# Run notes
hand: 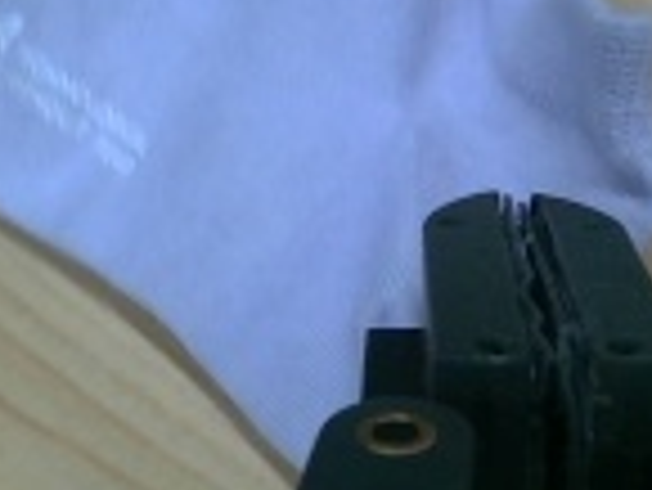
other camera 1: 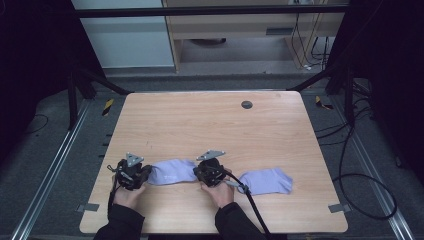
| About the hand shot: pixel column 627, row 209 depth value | 5 inches |
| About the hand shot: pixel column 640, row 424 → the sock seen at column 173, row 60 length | 4 inches |
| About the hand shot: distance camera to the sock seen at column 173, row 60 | 6 inches |
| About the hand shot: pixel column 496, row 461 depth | 3 inches |
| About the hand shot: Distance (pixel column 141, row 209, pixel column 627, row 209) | 3 inches |
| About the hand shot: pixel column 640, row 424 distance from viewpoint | 3 inches |
